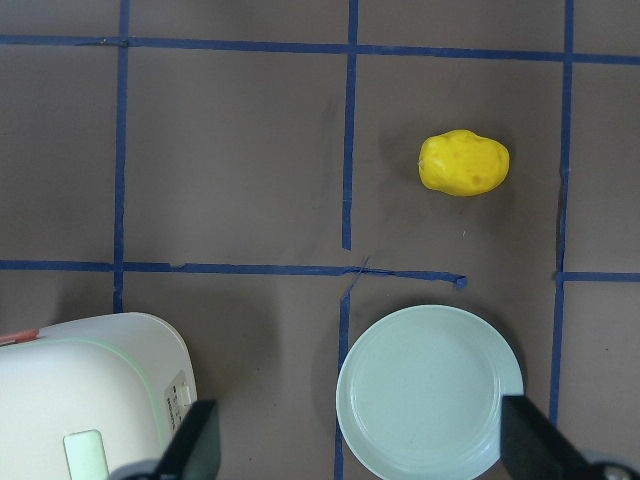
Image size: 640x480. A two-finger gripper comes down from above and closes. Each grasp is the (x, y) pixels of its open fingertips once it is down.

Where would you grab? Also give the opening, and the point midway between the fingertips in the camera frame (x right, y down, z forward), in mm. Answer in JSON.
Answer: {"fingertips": [[447, 204], [471, 126]], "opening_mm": 84, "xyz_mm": [137, -73, 473]}

